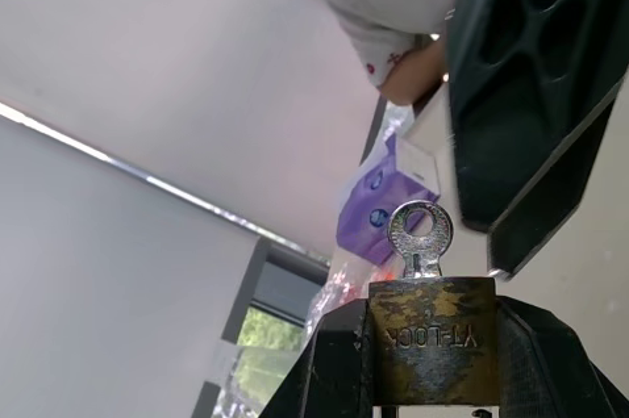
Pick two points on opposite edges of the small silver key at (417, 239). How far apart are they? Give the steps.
Real size ≈ 1.3 cm
Edges: (388, 239), (452, 239)
Size in the image = 452 - 388 = 64 px
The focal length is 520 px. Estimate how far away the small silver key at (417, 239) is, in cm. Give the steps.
Distance = focal length · real size / size in the image = 520 · 1.3 / 64 = 10.6 cm
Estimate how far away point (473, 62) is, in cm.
7.5
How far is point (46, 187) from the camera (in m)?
0.922
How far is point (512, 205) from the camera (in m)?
0.096
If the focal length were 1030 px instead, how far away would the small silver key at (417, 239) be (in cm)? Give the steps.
Distance = focal length · real size / size in the image = 1030 · 1.3 / 64 = 20.9 cm
